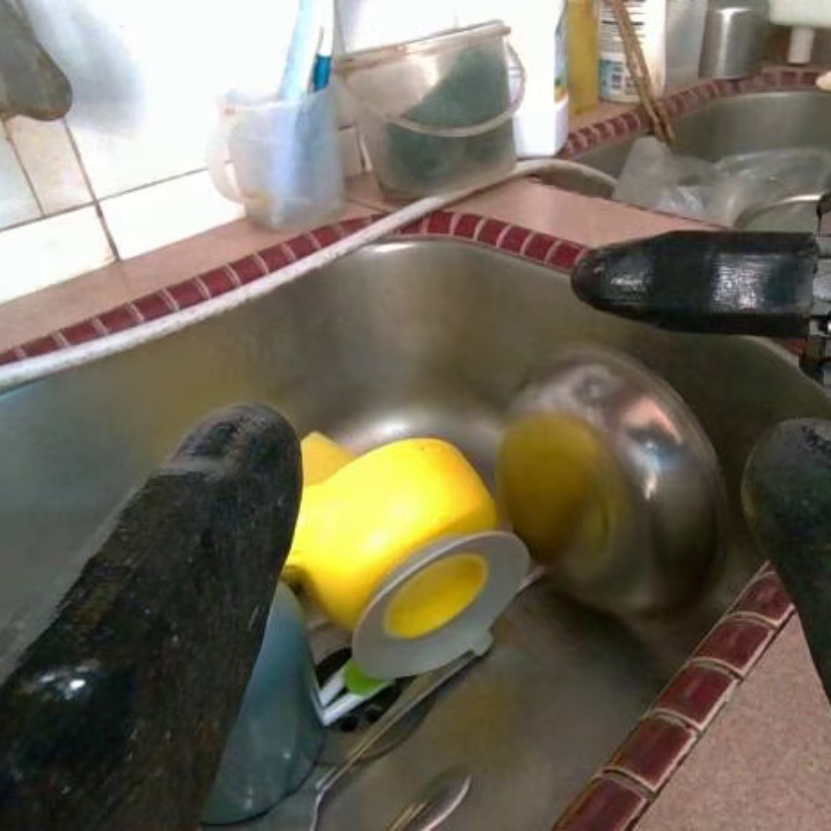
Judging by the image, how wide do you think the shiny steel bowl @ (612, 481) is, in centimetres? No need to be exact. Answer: Just about 12 cm.
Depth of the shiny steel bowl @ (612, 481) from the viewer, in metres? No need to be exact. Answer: I'd say 0.31 m.
